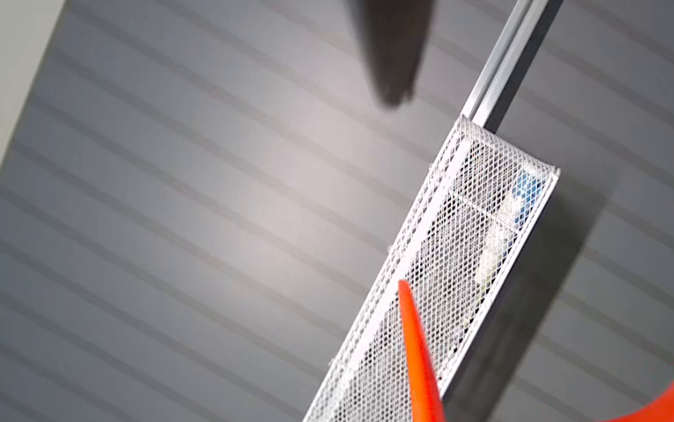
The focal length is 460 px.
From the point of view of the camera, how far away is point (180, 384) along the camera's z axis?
63.0 cm

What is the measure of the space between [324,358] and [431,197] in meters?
0.244

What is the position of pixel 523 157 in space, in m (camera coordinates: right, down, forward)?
(0.174, -0.047, 0.412)

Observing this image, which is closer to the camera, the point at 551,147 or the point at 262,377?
the point at 551,147

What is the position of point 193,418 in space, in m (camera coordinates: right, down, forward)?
(-0.174, 0.250, 0.625)

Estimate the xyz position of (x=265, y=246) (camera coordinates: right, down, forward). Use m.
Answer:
(-0.079, 0.043, 0.600)

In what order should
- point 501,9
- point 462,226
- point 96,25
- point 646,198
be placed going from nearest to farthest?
point 462,226 < point 646,198 < point 501,9 < point 96,25

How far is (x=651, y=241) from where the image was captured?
473 mm

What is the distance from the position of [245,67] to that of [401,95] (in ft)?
1.870

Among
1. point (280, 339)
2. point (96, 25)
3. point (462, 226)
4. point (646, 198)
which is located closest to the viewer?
point (462, 226)

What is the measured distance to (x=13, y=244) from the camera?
69.0 cm

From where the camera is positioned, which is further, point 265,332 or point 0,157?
point 0,157

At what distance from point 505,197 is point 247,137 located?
0.320 meters

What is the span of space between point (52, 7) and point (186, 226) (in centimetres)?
27.4

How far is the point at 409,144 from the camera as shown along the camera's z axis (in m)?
0.552

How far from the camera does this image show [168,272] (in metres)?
0.634

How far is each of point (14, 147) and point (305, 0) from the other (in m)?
0.393

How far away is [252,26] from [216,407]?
1.418ft

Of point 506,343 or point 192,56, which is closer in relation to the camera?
point 506,343

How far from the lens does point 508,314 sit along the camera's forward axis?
1.701ft

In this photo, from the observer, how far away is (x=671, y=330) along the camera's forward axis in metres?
0.463

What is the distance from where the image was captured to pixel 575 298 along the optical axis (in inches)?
19.53

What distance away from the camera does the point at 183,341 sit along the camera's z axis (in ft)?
2.064
